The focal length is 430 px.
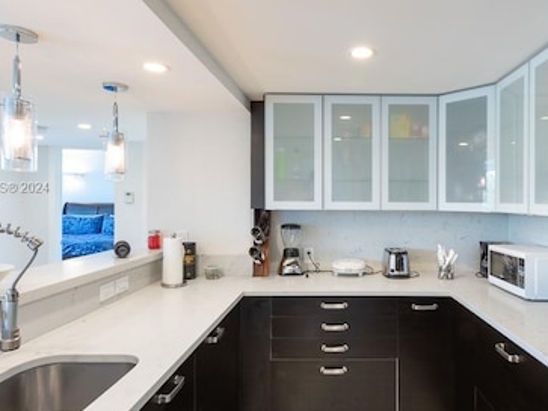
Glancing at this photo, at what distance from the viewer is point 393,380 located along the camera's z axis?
252cm

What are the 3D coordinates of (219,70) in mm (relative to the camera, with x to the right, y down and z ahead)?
(-272, -726, 2318)

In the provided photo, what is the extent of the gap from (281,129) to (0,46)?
5.17ft

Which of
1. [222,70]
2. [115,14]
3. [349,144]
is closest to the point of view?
[115,14]

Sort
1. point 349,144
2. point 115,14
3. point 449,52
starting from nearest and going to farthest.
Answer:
point 115,14 → point 449,52 → point 349,144

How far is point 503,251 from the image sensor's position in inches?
93.5

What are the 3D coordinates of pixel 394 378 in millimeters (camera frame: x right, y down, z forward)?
(740, 1037, 2518)

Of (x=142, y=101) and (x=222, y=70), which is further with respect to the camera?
(x=142, y=101)

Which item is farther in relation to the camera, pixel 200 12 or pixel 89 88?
pixel 89 88

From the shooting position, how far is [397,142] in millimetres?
2844

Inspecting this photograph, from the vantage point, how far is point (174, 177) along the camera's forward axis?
10.5 feet

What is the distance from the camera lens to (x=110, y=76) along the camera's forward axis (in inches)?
90.5

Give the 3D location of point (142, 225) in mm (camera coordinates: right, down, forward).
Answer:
(-1612, 245, 5773)

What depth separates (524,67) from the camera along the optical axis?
6.75 feet

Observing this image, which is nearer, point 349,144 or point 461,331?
point 461,331

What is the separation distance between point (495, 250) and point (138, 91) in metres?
2.35

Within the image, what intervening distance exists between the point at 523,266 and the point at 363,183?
3.77 feet

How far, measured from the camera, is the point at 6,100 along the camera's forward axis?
5.49 ft

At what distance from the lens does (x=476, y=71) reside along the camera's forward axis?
7.40 feet

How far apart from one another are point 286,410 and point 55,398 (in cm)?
141

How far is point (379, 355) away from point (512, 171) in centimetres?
135

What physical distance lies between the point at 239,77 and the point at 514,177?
171 cm

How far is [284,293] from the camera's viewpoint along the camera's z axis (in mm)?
2625
